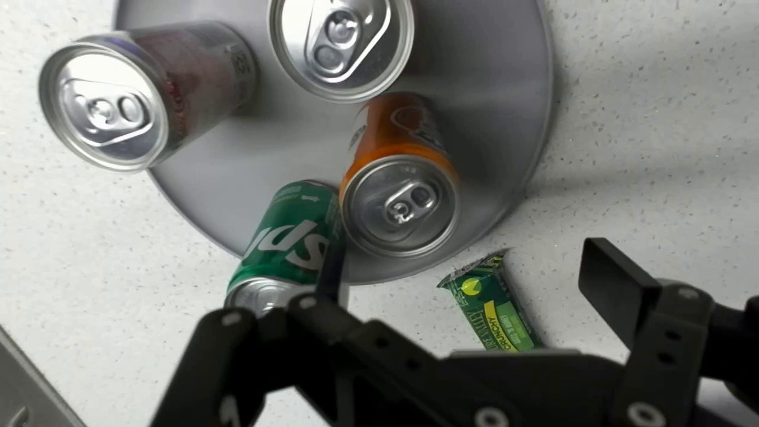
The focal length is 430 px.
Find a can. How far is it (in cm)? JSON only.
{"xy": [140, 86], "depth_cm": 17.2}
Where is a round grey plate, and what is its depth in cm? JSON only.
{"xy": [481, 67], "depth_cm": 26.2}
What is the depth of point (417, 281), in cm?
34.6
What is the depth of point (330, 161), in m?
0.296
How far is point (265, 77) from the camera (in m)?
0.271
